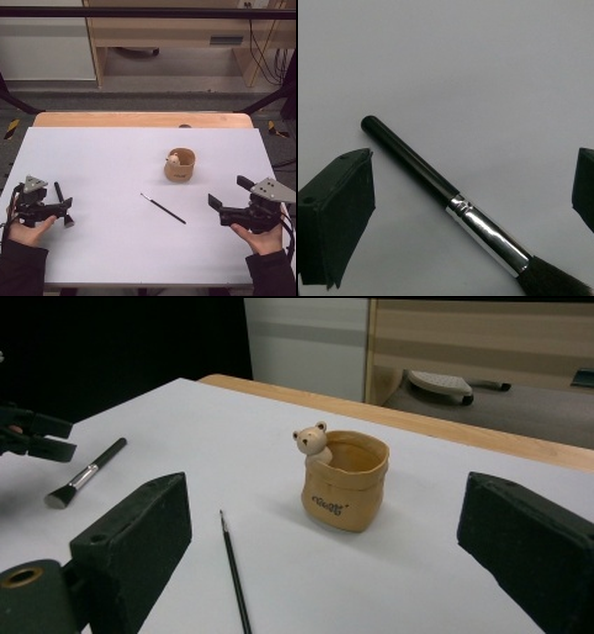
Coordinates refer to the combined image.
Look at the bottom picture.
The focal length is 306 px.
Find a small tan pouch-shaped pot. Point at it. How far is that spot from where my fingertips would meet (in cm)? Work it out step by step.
Where the fingertips would meet: at (320, 483), depth: about 11.2 cm
Small tan pouch-shaped pot: at (346, 482), depth: about 26.5 cm
Forward = object depth - fingertip depth = 26.5 - 11.2 = 15.3 cm
Right of the fingertips: about 3.5 cm
Down from the fingertips: about 0.8 cm
Total distance = sqrt(forward^2 + right^2 + down^2) = sqrt(15.3^2 + 3.5^2 + 0.8^2) = 15.7 cm
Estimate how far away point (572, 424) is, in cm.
154.5
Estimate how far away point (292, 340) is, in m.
1.635
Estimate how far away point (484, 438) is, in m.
0.453
